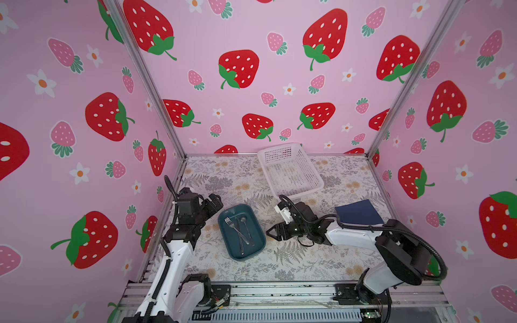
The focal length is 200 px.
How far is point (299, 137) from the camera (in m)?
1.194
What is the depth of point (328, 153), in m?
1.278
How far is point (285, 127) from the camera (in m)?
1.136
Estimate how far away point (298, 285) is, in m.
0.788
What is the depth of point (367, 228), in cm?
53.0
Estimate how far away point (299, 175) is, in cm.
113.5
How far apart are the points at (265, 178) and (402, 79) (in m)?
0.797
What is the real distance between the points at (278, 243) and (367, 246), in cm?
43.8
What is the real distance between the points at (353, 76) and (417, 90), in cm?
30.2
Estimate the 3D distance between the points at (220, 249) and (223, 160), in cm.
54.8
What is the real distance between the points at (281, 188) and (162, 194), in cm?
64.1
